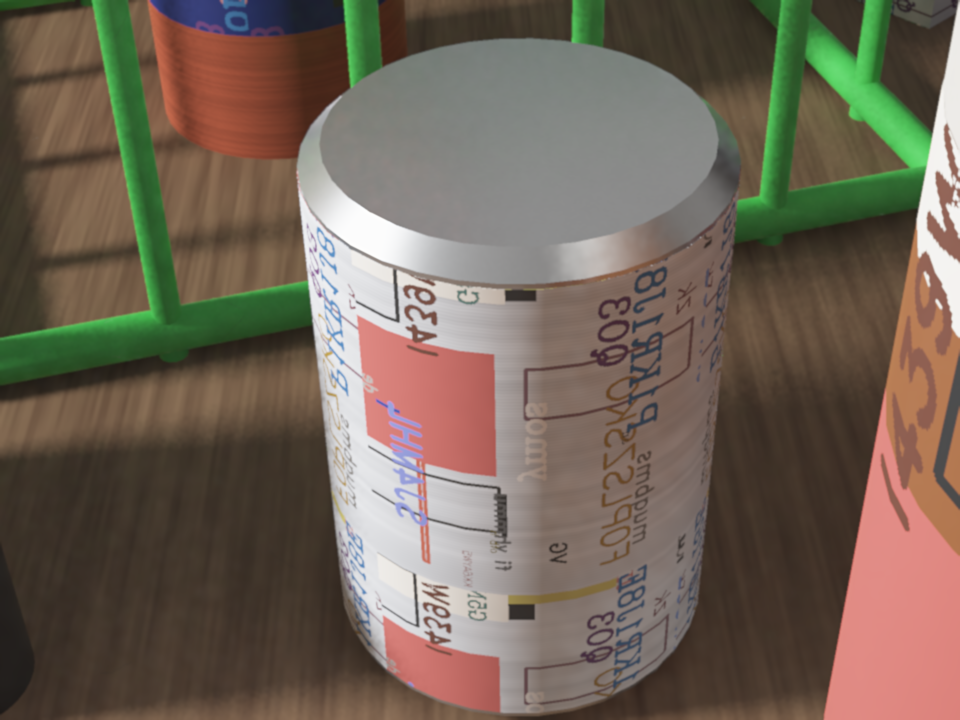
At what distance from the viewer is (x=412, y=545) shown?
0.28 metres

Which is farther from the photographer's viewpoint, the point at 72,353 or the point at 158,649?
the point at 72,353

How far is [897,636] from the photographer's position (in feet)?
0.68

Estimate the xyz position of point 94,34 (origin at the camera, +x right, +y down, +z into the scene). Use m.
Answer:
(-0.129, -0.109, 0.528)

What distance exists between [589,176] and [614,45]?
275mm

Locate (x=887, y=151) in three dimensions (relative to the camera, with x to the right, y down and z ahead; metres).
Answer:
(0.119, -0.061, 0.461)

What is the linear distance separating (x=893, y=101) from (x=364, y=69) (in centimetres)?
17.8

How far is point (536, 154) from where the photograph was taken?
257mm

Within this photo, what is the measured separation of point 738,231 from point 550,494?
17.3 centimetres

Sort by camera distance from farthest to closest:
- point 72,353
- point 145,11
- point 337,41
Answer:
point 145,11, point 337,41, point 72,353

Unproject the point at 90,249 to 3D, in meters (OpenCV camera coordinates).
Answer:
(-0.106, -0.030, 0.430)

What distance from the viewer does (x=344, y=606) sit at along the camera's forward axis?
1.076ft

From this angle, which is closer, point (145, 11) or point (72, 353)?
point (72, 353)

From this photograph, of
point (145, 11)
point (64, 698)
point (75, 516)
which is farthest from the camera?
point (145, 11)

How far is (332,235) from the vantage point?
24.8cm

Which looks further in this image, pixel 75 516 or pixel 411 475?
pixel 75 516

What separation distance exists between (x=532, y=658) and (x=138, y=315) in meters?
0.15

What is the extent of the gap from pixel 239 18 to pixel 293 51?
1.8 centimetres

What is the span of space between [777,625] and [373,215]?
134mm

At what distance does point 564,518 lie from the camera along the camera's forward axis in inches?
10.54

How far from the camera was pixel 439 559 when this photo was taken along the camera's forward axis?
10.92 inches

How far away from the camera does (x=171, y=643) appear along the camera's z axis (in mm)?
321

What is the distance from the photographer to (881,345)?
392 millimetres
